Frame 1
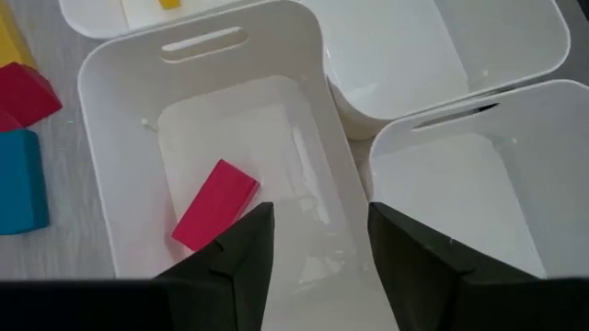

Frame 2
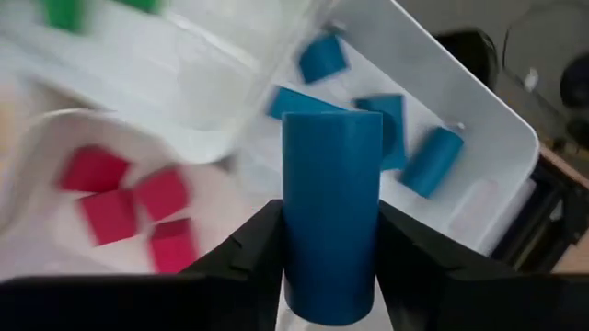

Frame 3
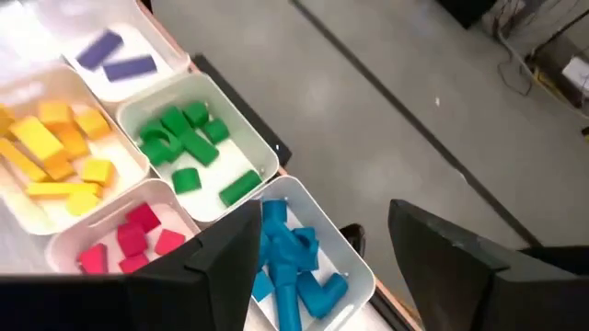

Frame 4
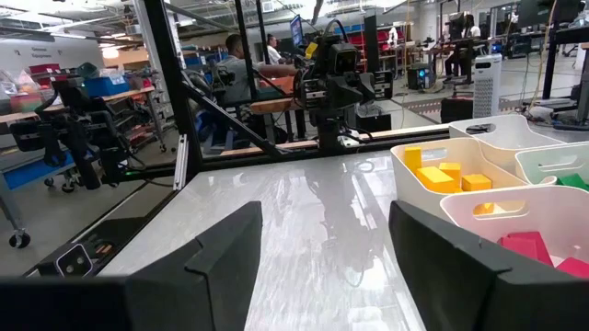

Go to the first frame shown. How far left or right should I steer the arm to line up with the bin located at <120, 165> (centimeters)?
Left by 11.3 centimeters

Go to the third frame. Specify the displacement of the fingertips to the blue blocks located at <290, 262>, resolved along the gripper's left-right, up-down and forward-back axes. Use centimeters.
Left by 1.8 centimeters, down by 21.5 centimeters, forward by 24.5 centimeters

